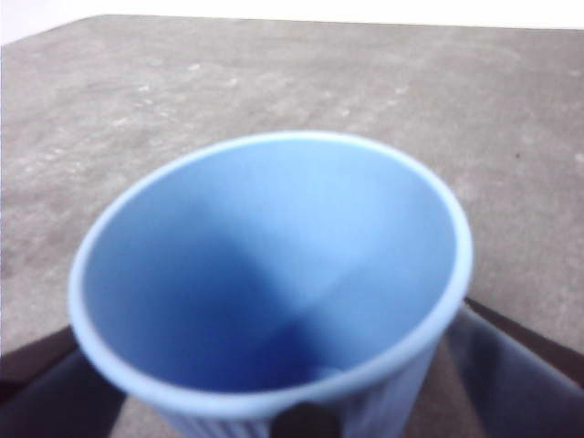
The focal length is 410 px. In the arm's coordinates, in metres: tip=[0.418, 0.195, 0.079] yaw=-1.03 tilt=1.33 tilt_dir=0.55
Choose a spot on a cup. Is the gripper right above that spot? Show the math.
Cup: at (274, 274)
Spot straight below the gripper: (304, 378)
Error right in the image ≈ -0.008 m
Error up in the image ≈ 0.010 m
Image right, in the arm's axes = (cos(yaw), sin(yaw)) = (cos(-1.03), sin(-1.03)) = (0.515, -0.857)
Image up, in the arm's axes = (-sin(yaw), cos(yaw)) = (0.857, 0.515)
Move = error right × image right + error up × image up = -0.008 × (0.515, -0.857) + 0.010 × (0.857, 0.515) = (0.004, 0.012) m
Target = tip + move = (0.418, 0.195) + (0.004, 0.012) = (0.422, 0.207) m
Length of the move = √(0.004² + 0.012²) = 0.013 m
Lined up (within 0.02 m)? 0.013 < 0.02, so yes
